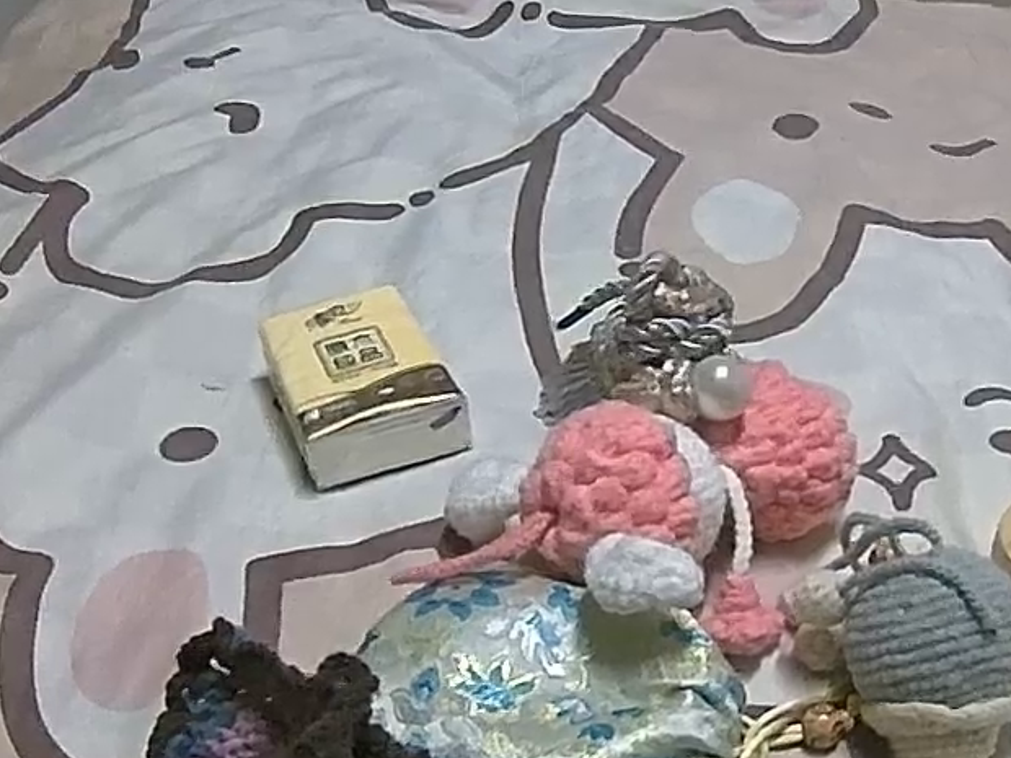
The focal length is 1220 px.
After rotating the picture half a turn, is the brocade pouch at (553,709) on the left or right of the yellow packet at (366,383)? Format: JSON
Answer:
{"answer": "left"}
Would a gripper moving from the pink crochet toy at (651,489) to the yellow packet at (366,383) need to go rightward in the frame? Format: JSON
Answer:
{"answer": "no"}
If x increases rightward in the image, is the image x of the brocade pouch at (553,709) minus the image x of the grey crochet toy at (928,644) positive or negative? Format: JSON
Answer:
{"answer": "negative"}
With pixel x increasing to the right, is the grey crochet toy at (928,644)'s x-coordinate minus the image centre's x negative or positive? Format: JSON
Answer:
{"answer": "positive"}
